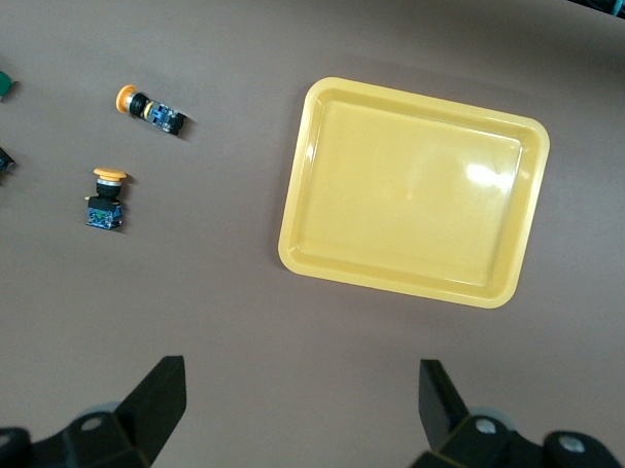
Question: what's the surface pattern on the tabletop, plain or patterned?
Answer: plain grey, no pattern

Question: Check whether the yellow tray at (297,217) sits less than 200 mm away from the jaw tips.
Answer: no

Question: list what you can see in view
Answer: yellow tray, two small orange-topped parts, partial objects at the edges, black gripper fingers

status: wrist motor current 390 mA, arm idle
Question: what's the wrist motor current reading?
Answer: 390 mA

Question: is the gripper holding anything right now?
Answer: No, there's nothing between the fingers.

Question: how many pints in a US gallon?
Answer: 8 pints

